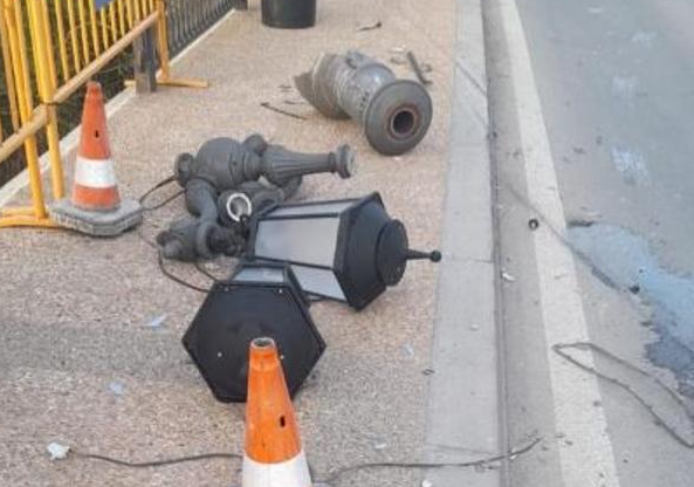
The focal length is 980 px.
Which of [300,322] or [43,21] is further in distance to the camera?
[43,21]

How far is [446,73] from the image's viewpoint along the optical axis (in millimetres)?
7757

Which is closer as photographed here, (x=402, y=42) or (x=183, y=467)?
(x=183, y=467)

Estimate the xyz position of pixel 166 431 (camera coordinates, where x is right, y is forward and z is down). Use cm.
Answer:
(-60, 327, 63)

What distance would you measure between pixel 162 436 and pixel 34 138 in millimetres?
1978

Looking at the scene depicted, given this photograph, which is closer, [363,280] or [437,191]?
[363,280]

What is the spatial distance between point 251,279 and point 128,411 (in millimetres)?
621

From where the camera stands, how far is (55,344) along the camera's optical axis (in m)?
3.76

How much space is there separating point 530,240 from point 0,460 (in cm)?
306

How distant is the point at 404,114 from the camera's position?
5.86 metres

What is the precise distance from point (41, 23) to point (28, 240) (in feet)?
3.27

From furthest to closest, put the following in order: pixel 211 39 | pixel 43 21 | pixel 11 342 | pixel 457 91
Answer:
pixel 211 39, pixel 457 91, pixel 43 21, pixel 11 342

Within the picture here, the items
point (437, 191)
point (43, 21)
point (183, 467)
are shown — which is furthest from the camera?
point (437, 191)

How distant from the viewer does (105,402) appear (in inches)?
135

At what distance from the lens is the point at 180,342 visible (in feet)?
12.4

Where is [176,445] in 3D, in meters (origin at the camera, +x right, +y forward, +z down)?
(-0.56, 3.20, 0.66)

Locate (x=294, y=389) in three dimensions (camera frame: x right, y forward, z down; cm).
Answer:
(-19, 344, 51)

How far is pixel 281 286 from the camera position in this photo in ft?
10.9

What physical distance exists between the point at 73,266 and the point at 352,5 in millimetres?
6690

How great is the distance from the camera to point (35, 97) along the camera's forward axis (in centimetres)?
648

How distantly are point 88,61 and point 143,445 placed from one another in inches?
114

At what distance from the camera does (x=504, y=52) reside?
910 cm

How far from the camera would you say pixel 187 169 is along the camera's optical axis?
4.97 m
